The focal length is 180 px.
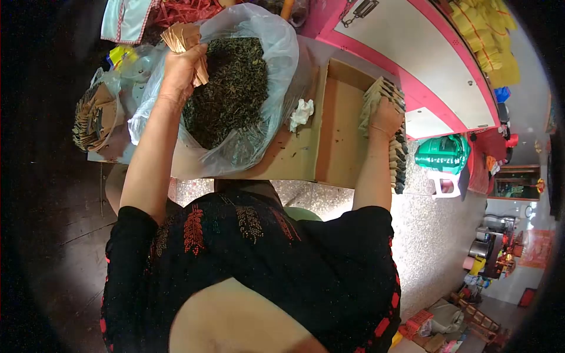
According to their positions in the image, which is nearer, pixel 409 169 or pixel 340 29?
pixel 340 29

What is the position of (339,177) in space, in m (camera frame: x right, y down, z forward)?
(0.140, 0.008, 0.473)

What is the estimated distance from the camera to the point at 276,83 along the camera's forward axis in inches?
13.40

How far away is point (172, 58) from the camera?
0.190m

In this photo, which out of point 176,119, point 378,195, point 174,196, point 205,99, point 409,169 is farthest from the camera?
point 409,169

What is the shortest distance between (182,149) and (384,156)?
44.2cm

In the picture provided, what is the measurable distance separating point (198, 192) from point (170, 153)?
2.308 feet

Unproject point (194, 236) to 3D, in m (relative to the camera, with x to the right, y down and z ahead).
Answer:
(-0.116, 0.078, 0.197)

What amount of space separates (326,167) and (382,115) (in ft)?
0.646

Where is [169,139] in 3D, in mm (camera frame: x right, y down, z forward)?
(-182, -54, 232)

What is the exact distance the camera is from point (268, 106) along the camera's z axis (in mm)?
370

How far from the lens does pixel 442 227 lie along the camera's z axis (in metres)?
1.618

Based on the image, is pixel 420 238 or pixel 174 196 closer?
pixel 174 196

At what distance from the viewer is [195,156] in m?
0.322

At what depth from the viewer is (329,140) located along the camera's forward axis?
18.38 inches

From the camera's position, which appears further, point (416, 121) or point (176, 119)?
point (416, 121)

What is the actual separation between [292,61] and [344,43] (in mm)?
338

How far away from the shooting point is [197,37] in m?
0.206

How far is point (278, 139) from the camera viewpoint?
1.414 ft

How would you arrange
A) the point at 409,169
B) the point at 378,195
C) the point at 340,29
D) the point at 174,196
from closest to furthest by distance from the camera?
the point at 378,195, the point at 340,29, the point at 174,196, the point at 409,169

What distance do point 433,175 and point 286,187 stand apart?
1525 mm

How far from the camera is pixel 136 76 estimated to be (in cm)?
31.4

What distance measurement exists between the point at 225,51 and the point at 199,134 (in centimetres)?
18.7
